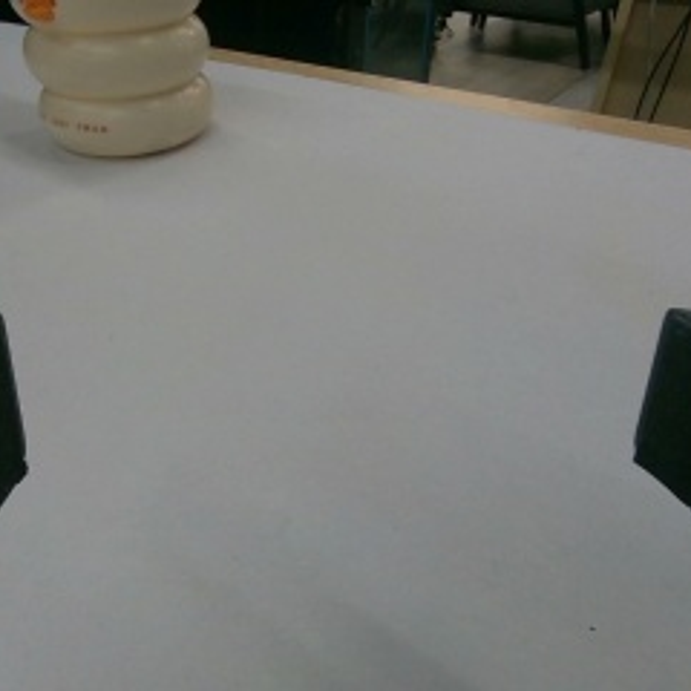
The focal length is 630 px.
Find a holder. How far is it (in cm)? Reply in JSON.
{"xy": [119, 79], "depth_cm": 32.5}
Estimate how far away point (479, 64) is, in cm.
308.6
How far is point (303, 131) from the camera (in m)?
0.387
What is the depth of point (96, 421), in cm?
19.2
